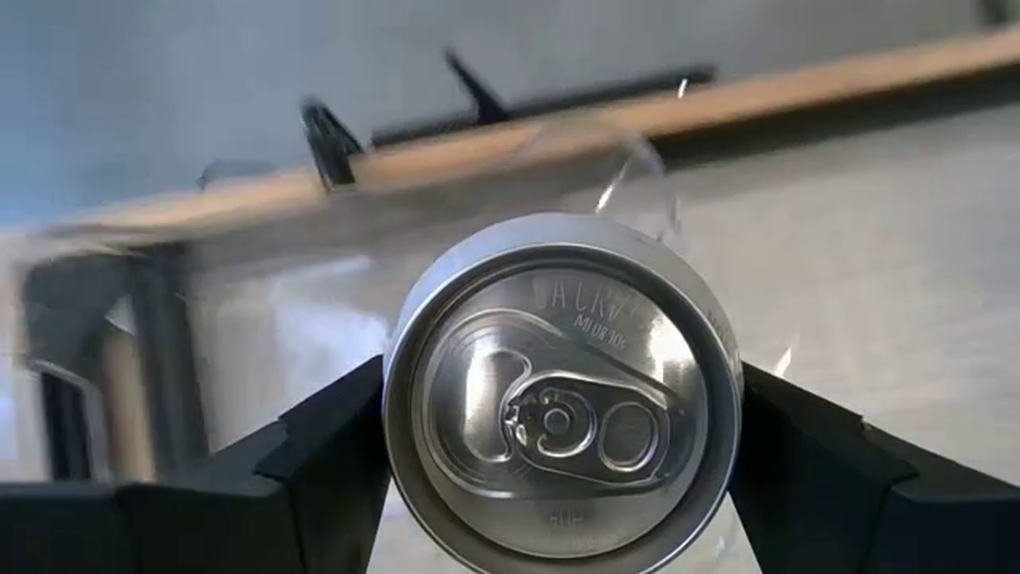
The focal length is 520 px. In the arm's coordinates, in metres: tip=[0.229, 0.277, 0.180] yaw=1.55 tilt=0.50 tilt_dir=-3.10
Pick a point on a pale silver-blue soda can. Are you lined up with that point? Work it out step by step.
Pale silver-blue soda can: pixel (561, 391)
Where the gripper would land: (561, 382)
Gap right in the picture ≈ -0.002 m
Gap up in the picture ≈ -0.001 m
Picture right, in the arm's axes = (cos(yaw), sin(yaw)) = (cos(1.55), sin(1.55)) = (0.021, 1.000)
Picture up, in the arm's axes = (-sin(yaw), cos(yaw)) = (-1.000, 0.021)
Move = gap right × picture right + gap up × picture up = -0.002 × (0.021, 1.000) + (-0.001) × (-1.000, 0.021) = (0.001, -0.002) m
Target = tip + move = (0.229, 0.277) + (0.001, -0.002) = (0.230, 0.275) m
Distance to move = √(0.001² + (-0.002)²) = 0.002 m
Lined up (within 0.02 m)? 0.002 < 0.02, so yes
